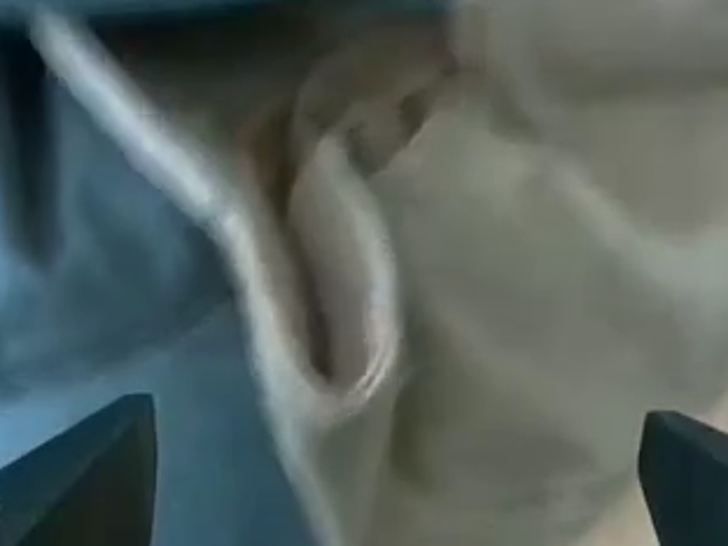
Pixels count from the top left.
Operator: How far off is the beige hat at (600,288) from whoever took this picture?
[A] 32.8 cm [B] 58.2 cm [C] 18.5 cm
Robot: C
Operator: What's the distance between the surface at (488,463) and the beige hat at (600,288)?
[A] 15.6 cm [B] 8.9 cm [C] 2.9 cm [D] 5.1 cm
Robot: D
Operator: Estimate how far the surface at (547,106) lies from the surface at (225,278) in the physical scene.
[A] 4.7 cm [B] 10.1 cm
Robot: B
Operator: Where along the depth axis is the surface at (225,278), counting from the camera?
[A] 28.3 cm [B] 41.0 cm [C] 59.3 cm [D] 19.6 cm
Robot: D
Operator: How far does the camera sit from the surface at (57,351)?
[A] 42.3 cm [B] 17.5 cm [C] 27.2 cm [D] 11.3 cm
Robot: B
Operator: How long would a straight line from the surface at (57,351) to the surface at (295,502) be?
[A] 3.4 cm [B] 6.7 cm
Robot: B
